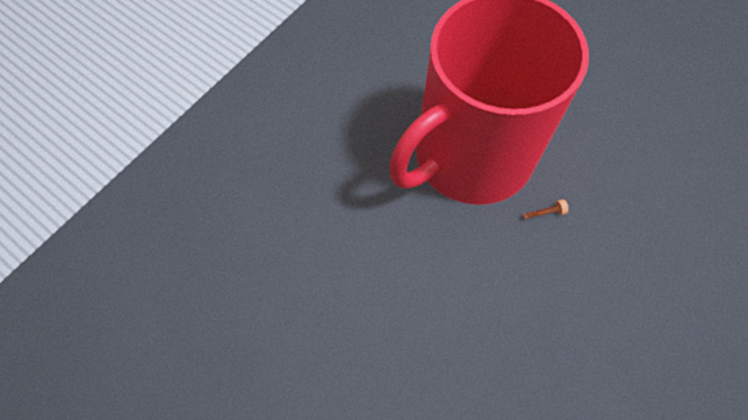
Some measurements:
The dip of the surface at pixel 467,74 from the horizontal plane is 90°.
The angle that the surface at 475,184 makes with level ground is 90°.
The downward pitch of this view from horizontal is 65°.
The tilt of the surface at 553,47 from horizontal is 90°.
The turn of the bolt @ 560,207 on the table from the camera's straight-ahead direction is 74°.
